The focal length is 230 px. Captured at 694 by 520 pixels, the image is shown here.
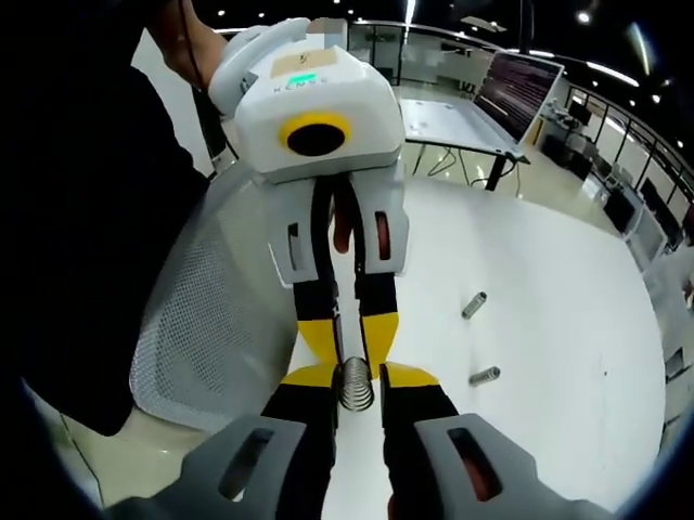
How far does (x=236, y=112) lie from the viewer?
0.06 meters

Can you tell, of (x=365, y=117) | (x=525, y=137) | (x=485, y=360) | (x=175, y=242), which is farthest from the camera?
(x=525, y=137)

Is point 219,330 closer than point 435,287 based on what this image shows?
Yes

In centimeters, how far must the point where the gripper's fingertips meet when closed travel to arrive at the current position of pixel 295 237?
8.6

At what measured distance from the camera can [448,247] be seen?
1.255 ft

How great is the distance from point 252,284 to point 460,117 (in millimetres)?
611

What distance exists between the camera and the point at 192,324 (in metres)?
0.18

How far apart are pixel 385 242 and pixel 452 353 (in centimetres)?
22.4

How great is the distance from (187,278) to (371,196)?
20.0 cm

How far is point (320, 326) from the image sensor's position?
0.12 metres

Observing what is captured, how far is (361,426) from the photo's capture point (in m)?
0.21

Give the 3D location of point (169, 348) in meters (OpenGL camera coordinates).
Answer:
(-0.163, -0.073, -0.142)

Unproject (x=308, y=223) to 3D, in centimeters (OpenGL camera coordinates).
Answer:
(-2.6, 2.3, -12.5)

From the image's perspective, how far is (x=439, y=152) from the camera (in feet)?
6.71

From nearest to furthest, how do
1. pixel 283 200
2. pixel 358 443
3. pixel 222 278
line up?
pixel 283 200 → pixel 358 443 → pixel 222 278

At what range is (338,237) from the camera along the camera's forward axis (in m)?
0.16

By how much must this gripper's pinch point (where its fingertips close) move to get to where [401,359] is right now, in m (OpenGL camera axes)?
(0.053, -0.057, -0.141)

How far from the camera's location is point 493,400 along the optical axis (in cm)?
22.2

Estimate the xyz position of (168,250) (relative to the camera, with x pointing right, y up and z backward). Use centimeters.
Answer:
(-18.1, 1.3, -16.8)

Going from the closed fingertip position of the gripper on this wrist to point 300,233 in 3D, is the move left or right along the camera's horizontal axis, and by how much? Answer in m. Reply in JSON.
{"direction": "left", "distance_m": 0.035}

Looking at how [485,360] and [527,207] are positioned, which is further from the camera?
[527,207]

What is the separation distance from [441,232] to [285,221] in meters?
0.35

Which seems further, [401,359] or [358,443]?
[401,359]

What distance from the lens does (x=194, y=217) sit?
204mm

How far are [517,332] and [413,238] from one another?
240mm

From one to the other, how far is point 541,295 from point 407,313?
0.892 feet

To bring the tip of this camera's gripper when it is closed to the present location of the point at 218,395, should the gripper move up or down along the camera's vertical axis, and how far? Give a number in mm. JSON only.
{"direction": "down", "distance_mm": 69}
